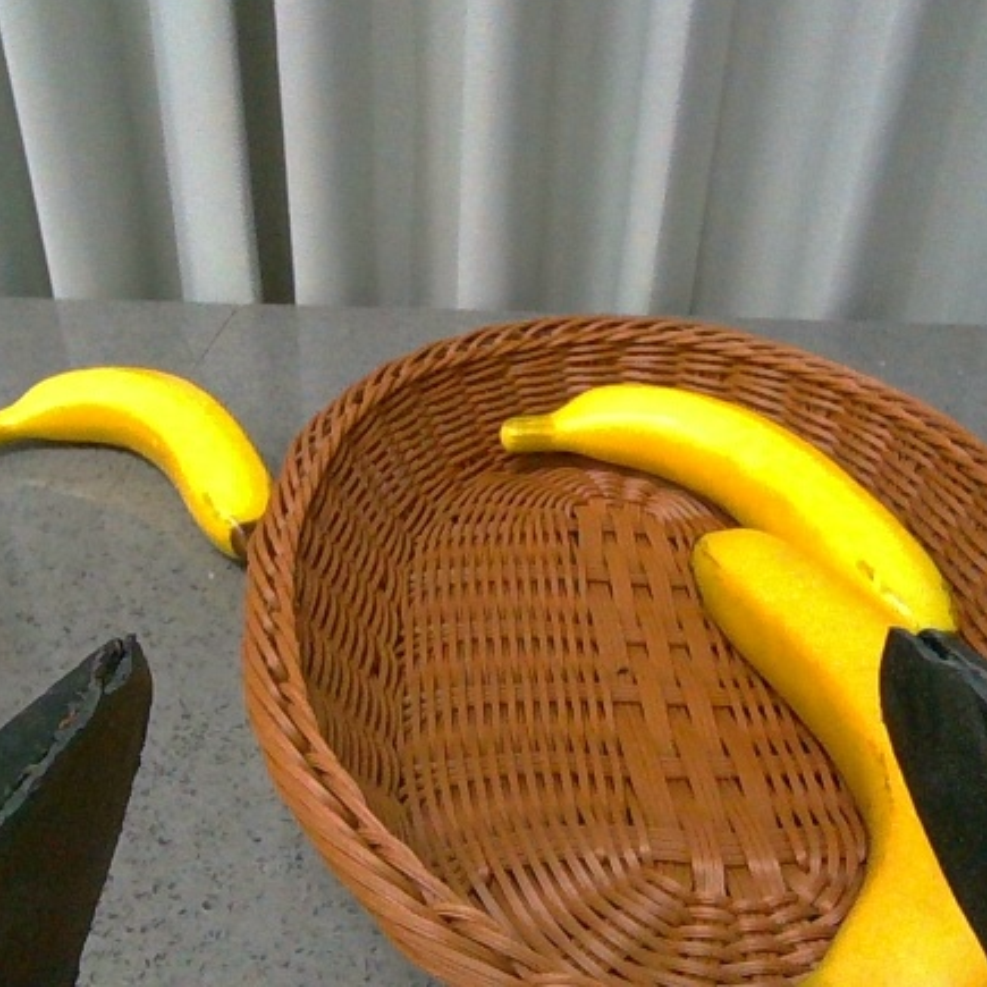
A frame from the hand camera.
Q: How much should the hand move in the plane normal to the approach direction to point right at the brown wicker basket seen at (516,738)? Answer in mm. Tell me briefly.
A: Shift 23 mm right and 149 mm down.
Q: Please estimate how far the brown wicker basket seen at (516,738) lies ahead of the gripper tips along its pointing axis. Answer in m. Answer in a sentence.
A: Along where the gripper points, the separation between its tips and the brown wicker basket seen at (516,738) is 0.12 m.
